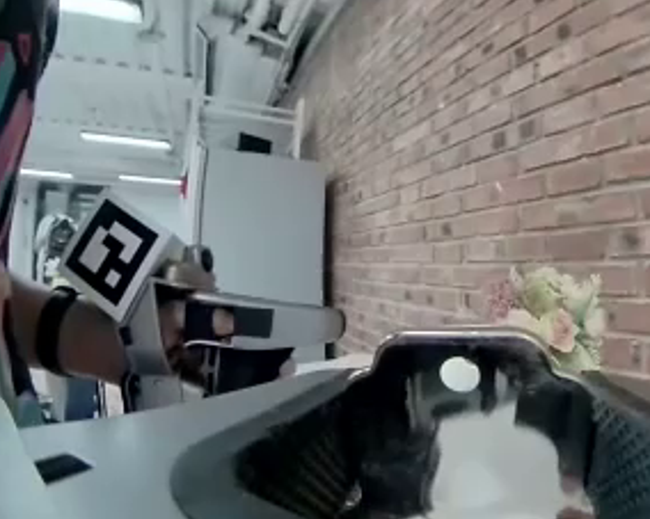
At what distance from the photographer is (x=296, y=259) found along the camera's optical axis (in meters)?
1.606

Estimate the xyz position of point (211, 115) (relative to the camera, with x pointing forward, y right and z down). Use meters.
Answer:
(2.078, -0.721, -0.829)

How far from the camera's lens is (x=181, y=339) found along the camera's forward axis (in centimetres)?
24.5

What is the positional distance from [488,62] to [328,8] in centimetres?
203.7

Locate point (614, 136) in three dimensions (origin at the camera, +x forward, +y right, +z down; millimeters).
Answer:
(383, 441, -190)

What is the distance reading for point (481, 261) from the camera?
0.711 metres

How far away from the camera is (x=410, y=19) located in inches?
40.63

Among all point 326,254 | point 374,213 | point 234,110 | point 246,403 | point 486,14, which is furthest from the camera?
point 234,110

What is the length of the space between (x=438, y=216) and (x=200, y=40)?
293.7 cm

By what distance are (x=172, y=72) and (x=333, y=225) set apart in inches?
119.51

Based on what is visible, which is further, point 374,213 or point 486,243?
point 374,213

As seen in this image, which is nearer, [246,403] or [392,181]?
[246,403]

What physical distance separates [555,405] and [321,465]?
62 millimetres

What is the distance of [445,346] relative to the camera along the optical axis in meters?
0.089

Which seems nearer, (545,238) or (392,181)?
(545,238)

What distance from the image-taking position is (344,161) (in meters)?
1.605

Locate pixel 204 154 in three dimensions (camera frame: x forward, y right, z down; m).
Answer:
(1.474, -0.516, -0.417)

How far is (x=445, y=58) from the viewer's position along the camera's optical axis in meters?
0.833

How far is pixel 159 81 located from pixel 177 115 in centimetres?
68.2

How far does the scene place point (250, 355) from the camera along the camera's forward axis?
0.284 metres

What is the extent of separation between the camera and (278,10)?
7.415 feet

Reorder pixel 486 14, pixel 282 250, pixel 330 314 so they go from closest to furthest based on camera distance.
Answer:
1. pixel 330 314
2. pixel 486 14
3. pixel 282 250

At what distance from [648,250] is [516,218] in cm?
28.4
